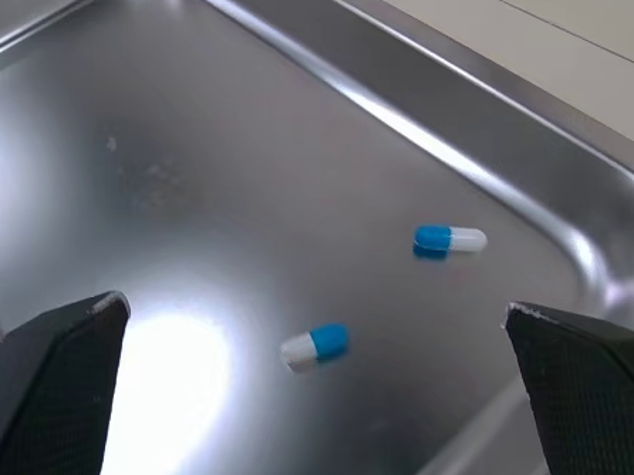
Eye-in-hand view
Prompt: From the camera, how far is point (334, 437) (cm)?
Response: Estimated at 15.2 centimetres.

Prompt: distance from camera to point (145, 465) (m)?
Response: Looks like 0.147 metres.

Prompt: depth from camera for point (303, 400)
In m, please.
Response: Roughly 0.159 metres.

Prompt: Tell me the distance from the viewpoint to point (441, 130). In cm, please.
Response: Approximately 21.1 centimetres.

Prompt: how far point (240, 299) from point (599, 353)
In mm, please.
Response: It's about 121 millimetres.

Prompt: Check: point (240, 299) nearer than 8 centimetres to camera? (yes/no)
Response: no

